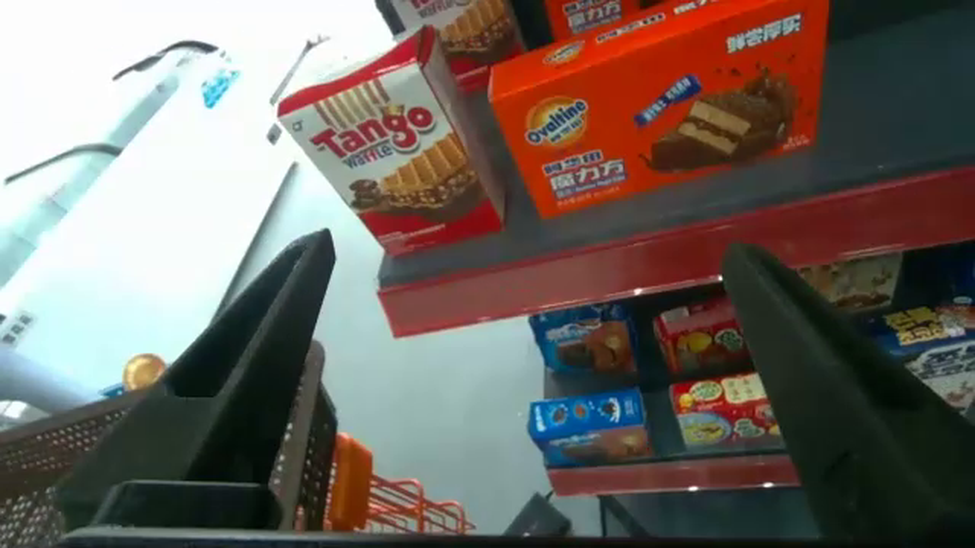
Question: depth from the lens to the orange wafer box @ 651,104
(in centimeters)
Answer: 28.3 centimeters

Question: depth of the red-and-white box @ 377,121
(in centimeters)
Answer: 30.0 centimeters

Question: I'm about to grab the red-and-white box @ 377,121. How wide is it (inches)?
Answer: 4.0 inches

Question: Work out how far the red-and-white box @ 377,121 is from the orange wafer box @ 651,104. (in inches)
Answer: 6.3 inches

